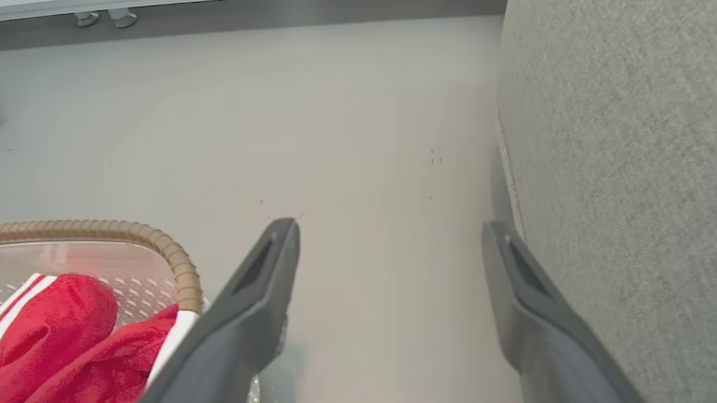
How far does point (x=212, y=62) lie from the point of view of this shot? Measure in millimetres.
627 mm
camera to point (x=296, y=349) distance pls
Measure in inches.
15.2 in
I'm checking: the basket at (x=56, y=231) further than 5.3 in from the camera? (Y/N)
Y
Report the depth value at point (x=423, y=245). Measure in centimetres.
42.7 cm
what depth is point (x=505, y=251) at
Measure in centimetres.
9.4 cm
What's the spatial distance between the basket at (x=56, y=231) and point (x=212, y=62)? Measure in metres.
0.401 m
